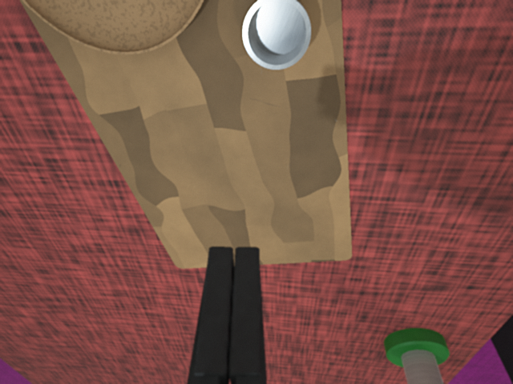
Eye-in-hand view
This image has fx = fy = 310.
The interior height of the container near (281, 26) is 2 centimetres.
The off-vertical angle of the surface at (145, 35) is 63°.
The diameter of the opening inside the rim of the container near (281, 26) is 4 centimetres.
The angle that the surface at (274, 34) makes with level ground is 0°.
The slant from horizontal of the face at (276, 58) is 86°.
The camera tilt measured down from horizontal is 51°.
